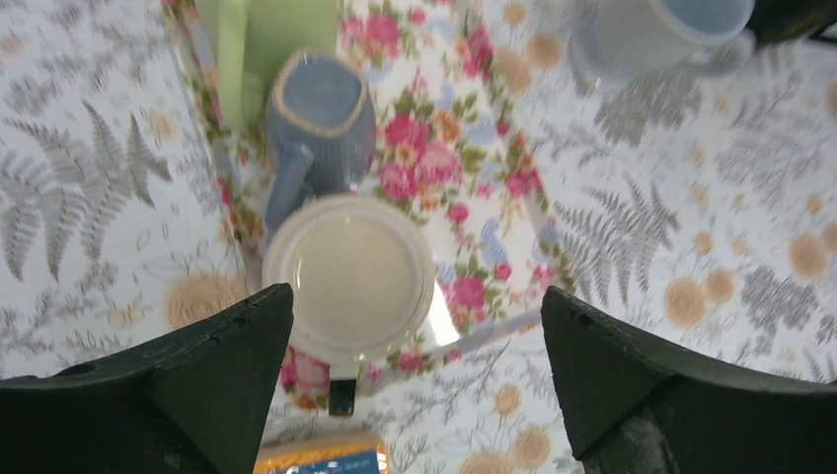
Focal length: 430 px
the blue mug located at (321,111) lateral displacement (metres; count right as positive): -0.046
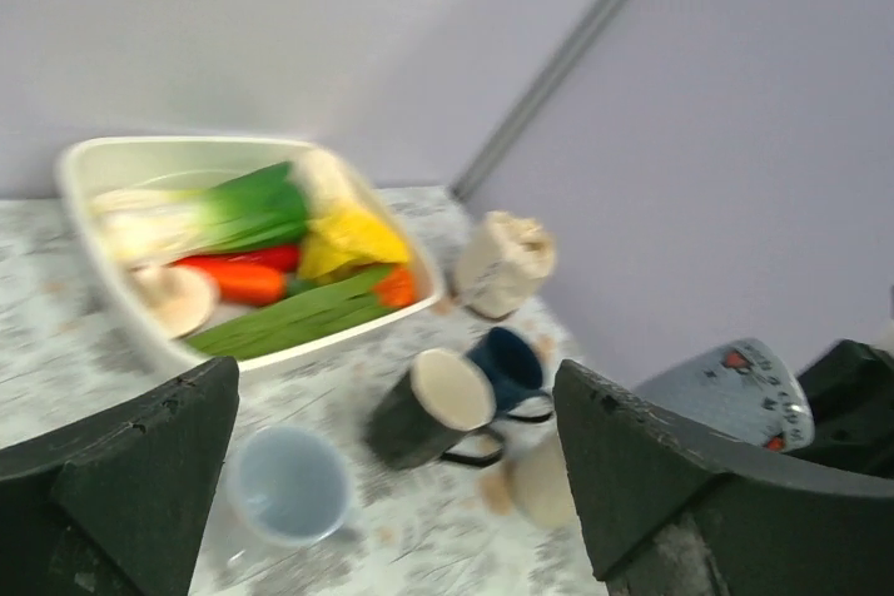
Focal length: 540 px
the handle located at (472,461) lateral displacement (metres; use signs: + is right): +0.071
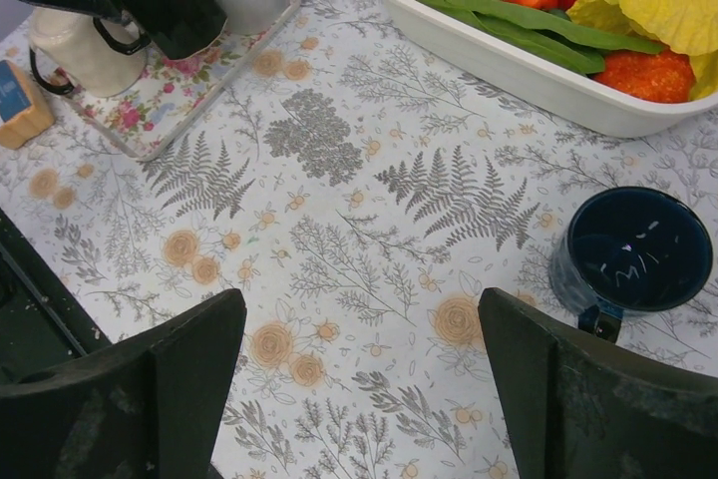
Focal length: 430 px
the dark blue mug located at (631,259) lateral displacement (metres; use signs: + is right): +0.226
